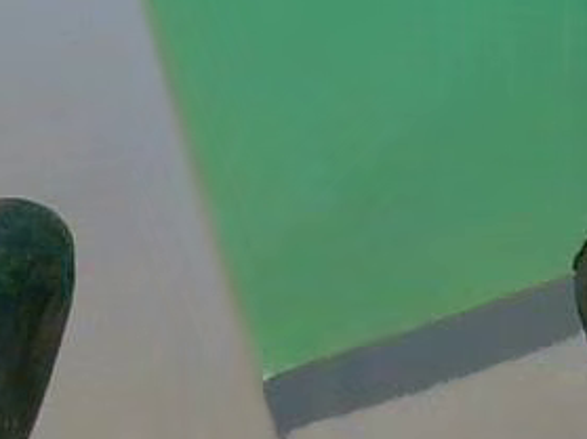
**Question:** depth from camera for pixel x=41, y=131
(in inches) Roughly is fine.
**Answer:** 14 inches or so.

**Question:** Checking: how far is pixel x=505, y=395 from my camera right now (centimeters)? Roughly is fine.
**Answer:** About 49 centimeters.

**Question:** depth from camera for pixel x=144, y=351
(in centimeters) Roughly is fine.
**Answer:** Somewhere near 42 centimeters.

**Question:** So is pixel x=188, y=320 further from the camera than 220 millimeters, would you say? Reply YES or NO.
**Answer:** YES.

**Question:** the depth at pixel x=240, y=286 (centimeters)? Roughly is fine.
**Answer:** I'd estimate 41 centimeters.

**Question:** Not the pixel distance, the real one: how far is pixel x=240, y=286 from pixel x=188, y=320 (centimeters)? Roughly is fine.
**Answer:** 3 centimeters

